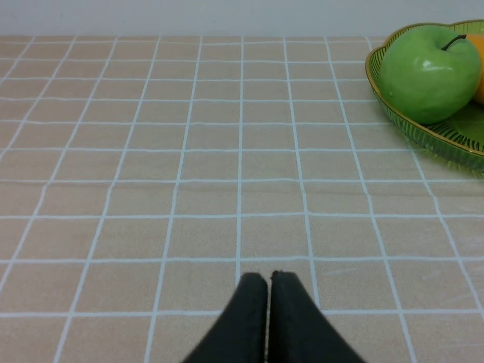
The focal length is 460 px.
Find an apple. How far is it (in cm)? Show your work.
Pixel: (430, 72)
Opposite edges: (396, 38), (463, 105)
Size in pixels = √((463 − 396)² + (105 − 38)²) = 95 px
Physical size ≈ 7.7 cm
Distance = focal length × physical size ÷ size in pixels = 460 × 7.7 ÷ 95 = 37.3 cm
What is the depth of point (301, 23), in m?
0.54
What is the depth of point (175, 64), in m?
0.49
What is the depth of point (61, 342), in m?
0.25
